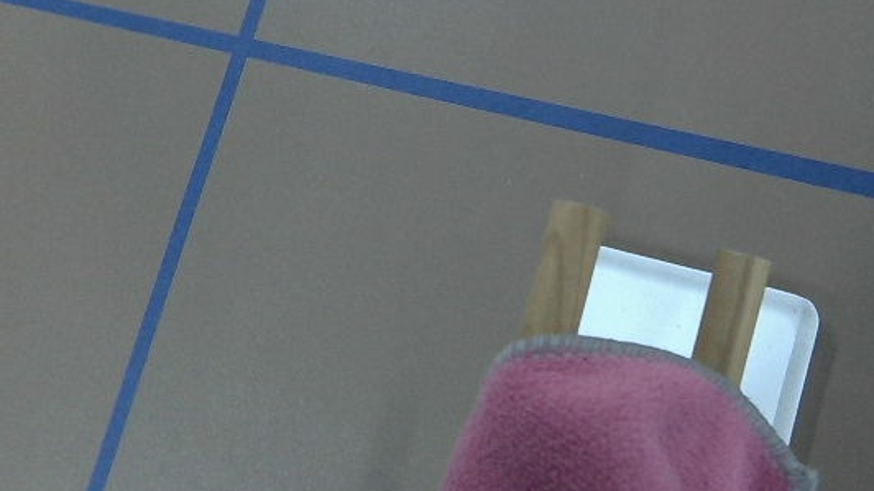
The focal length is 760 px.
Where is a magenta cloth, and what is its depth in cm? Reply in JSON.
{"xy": [618, 480], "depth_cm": 16.6}
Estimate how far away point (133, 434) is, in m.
0.387
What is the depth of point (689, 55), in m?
0.332
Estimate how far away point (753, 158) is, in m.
0.317
